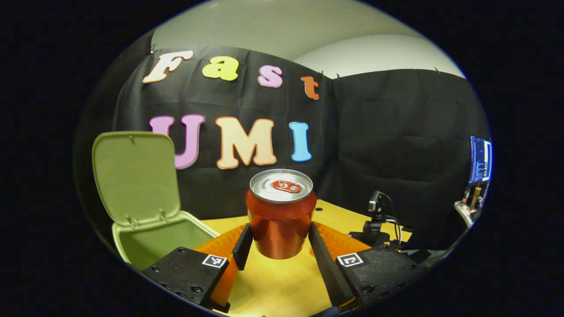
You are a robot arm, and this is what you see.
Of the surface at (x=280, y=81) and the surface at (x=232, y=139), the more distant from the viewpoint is the surface at (x=280, y=81).
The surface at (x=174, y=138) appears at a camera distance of 0.51 metres.
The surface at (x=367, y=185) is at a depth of 0.91 metres.
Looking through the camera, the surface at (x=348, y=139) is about 1.03 metres away.
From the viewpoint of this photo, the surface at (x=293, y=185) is 0.10 metres away.
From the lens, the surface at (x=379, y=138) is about 0.84 metres away.
